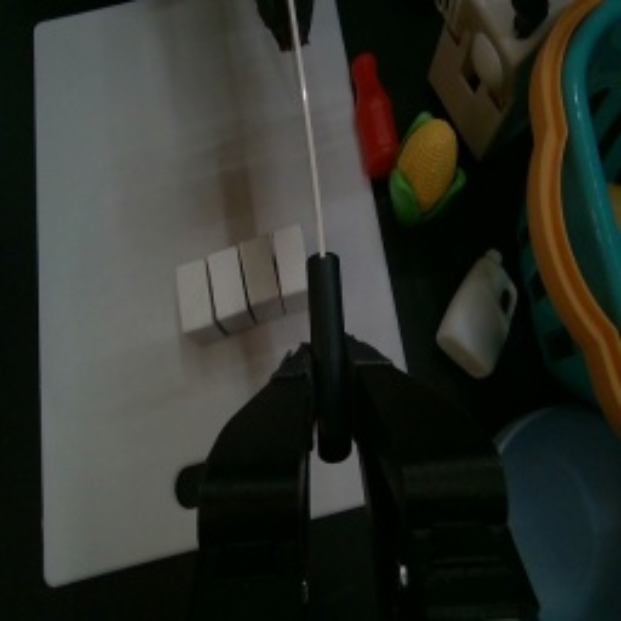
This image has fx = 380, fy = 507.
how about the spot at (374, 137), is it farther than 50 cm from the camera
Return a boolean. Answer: false
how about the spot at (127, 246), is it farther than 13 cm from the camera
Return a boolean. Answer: true
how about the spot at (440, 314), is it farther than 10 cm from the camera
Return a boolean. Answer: true
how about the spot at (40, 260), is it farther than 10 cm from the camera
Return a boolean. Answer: true
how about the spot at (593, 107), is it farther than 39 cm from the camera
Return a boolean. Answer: false
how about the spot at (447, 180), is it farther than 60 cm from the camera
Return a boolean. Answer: false
